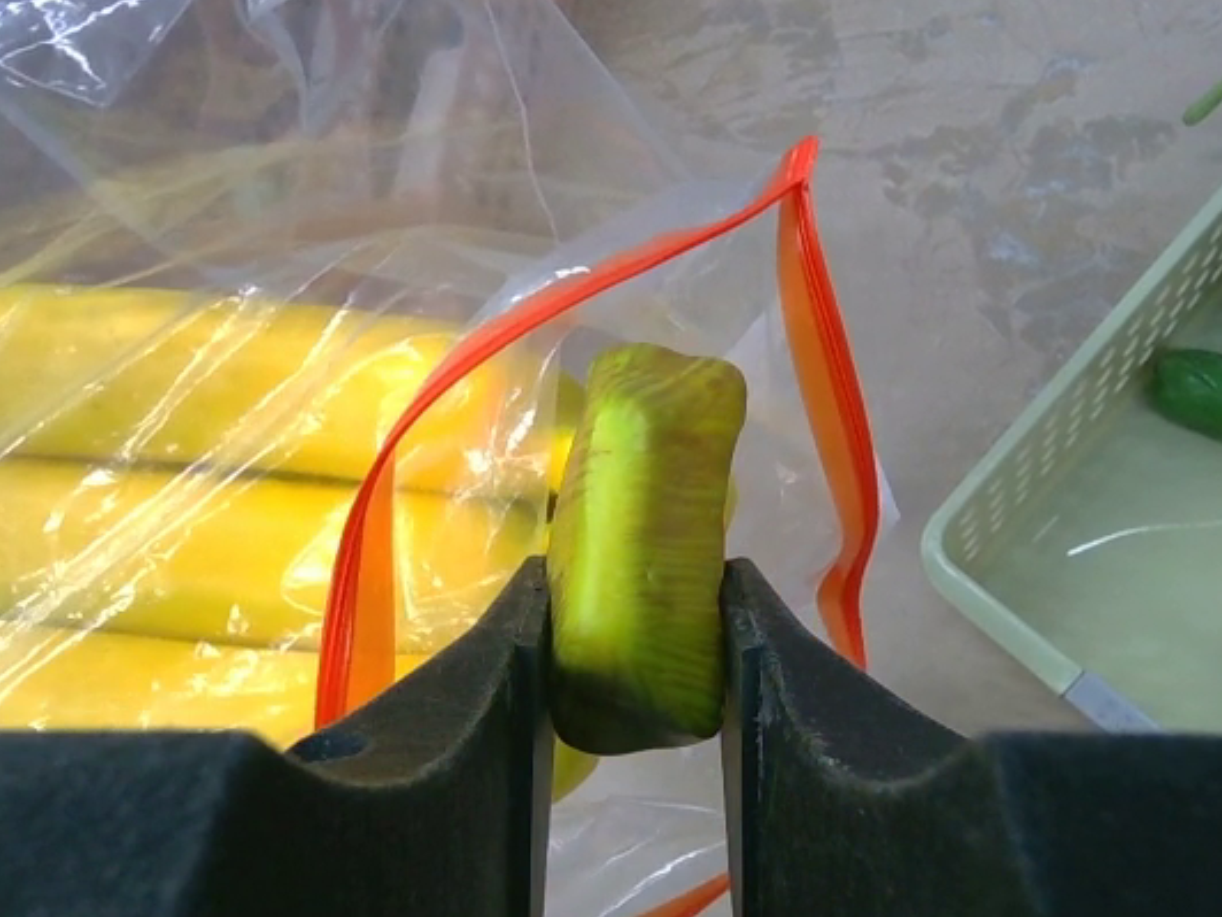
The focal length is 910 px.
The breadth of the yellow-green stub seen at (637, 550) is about 2.4 centimetres.
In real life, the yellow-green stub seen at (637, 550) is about 5.3 centimetres long.
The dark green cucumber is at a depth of 33.3 centimetres.
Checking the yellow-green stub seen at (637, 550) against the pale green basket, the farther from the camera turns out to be the pale green basket.
